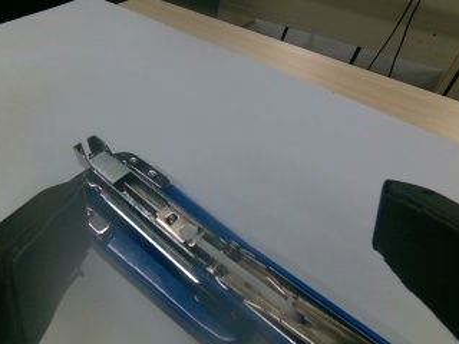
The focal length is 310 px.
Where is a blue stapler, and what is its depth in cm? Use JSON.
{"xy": [237, 300], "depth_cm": 12.4}
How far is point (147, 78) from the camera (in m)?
0.299
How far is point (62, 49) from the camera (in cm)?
34.4
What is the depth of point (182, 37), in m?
0.356
